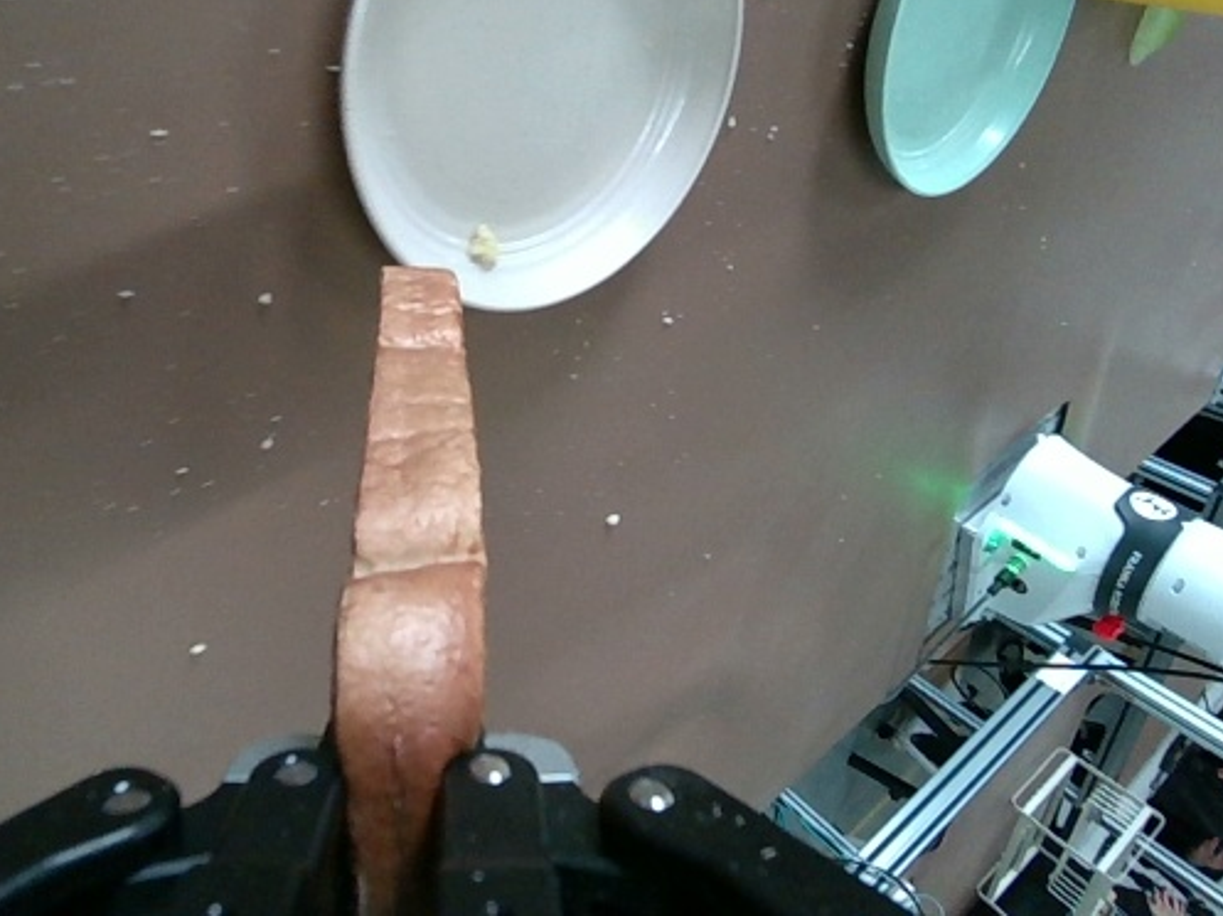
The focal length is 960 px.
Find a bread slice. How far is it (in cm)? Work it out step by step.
Pixel: (412, 619)
Edge pixels: (345, 592), (481, 592)
Size in the image = 481 - 345 = 136 px
Real size ~ 1.8 cm
Depth = focal length * real size / size in the image = 960 * 1.8 / 136 = 12.7 cm
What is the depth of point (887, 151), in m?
0.544
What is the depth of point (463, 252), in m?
0.397
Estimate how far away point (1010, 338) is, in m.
0.834
